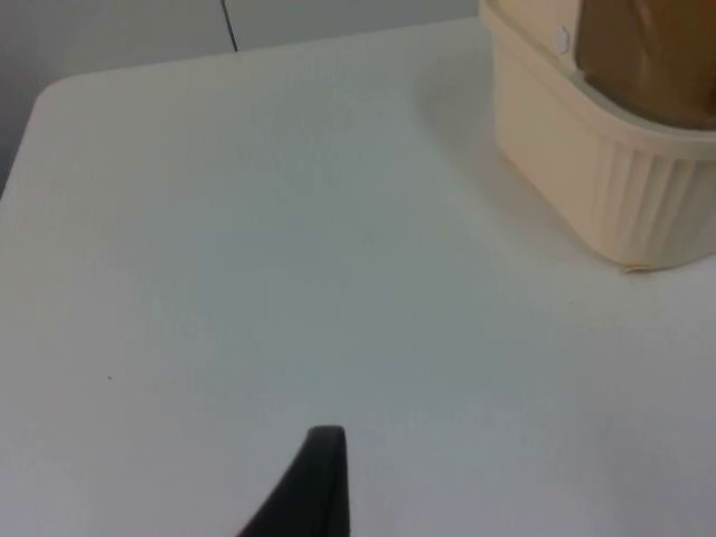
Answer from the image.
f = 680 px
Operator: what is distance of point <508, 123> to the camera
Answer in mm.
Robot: 563 millimetres
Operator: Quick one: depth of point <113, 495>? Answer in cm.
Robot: 41.9 centimetres
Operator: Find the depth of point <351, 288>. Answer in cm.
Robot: 51.3 centimetres
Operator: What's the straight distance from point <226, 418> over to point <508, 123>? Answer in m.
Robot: 0.323 metres
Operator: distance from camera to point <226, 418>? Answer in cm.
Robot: 44.7 centimetres
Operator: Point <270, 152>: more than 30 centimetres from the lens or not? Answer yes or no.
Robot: yes
